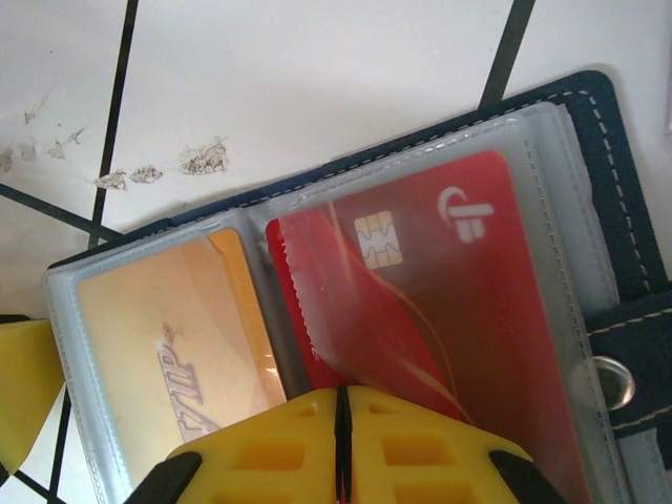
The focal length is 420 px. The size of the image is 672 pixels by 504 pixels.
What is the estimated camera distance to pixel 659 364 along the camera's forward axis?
0.075 metres

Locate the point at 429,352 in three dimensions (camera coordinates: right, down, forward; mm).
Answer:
(19, 19, 81)

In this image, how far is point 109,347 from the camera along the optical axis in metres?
0.110

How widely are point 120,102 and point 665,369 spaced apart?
0.145 metres

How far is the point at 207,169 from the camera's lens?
110 millimetres

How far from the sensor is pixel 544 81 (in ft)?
0.264

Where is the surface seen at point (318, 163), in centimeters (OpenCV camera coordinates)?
(-0.4, -2.2, 9.8)

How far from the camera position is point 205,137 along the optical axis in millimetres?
109

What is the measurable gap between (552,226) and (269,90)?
2.80 inches

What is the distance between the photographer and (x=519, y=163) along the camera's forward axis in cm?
8.1

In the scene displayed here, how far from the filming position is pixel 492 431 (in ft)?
0.259

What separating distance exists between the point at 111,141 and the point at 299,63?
0.063 metres

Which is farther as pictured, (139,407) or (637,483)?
(139,407)

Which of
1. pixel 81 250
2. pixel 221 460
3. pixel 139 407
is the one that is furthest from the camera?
pixel 81 250

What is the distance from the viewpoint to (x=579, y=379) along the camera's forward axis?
78 mm

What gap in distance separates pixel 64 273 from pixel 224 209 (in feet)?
0.169

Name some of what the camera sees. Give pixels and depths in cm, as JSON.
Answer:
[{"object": "red card", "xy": [452, 284], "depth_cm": 7.9}, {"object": "card holder", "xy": [621, 189], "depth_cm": 7.7}]
